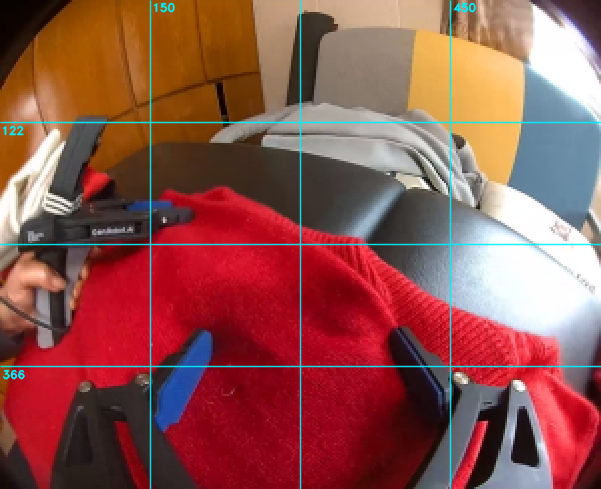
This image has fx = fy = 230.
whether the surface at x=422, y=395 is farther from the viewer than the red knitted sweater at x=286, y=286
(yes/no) No
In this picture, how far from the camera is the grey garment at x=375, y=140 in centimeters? 47.1
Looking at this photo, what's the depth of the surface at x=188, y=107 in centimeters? 77.4
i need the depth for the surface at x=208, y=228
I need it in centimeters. 18.1
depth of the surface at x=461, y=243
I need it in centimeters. 18.2
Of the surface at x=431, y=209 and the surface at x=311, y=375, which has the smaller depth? surface at x=311, y=375
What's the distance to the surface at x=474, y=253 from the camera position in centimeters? 17.3
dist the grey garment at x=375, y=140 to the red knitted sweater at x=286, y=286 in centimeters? 49.5
